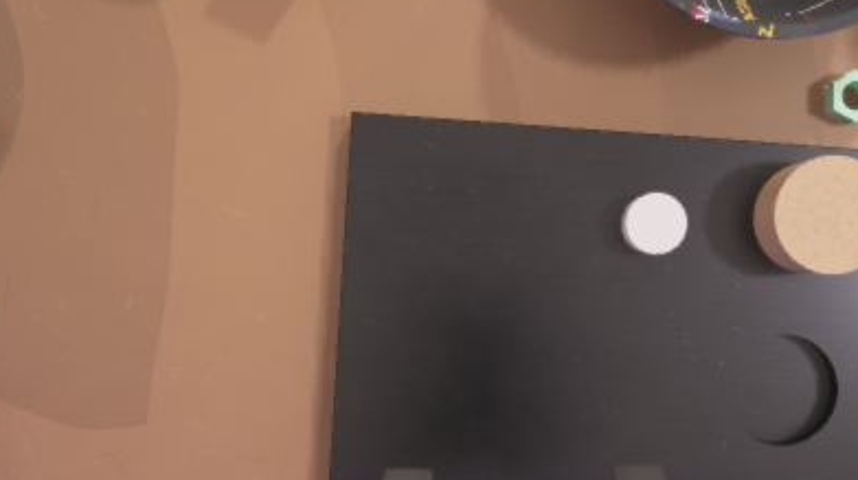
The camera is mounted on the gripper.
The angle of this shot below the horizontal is 87 deg.
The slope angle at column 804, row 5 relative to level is 62 deg.
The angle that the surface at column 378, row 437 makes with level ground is 0 deg.
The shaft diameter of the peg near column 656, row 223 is 2.1 cm.
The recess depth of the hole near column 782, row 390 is 0.7 cm.
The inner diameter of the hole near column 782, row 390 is 4.1 cm.
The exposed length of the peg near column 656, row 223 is 1.0 cm.
